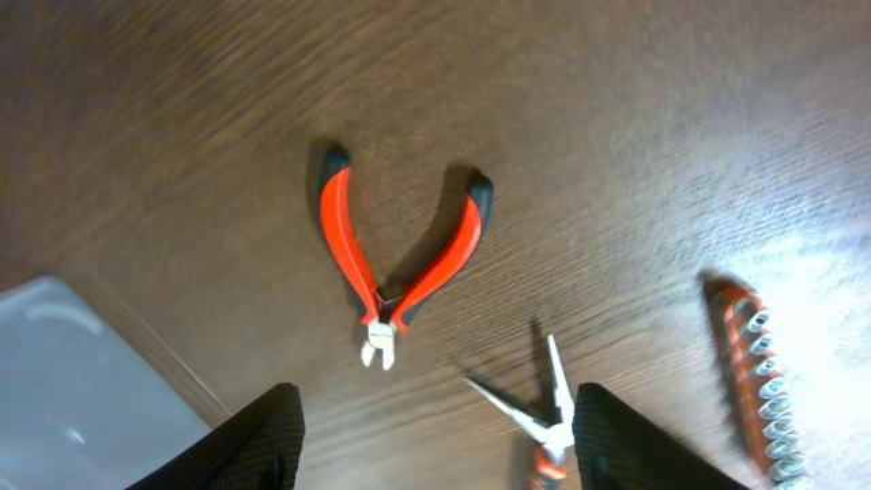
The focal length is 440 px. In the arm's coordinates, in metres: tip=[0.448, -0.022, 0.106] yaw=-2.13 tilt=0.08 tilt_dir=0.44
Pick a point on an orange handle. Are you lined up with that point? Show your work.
Orange handle: pixel (452, 260)
Going straight down, the gripper lands at: (449, 226)
Offset right in the picture ≈ 0.001 m
Offset up in the picture ≈ -0.011 m
Picture right, in the arm's axes = (cos(yaw), sin(yaw)) = (cos(-2.13), sin(-2.13)) = (-0.531, -0.848)
Picture up, in the arm's axes = (-sin(yaw), cos(yaw)) = (0.848, -0.531)
Move = offset right * picture right + offset up * picture up = 0.001 * (-0.531, -0.848) + (-0.011) * (0.848, -0.531) = (-0.010, 0.005) m
New position = tip + move = (0.448, -0.022) + (-0.010, 0.005) = (0.438, -0.017) m
Length of the move = sqrt((-0.010)^2 + 0.005^2) = 0.011 m
Lined up (within 0.02 m)? 0.011 < 0.02, so yes
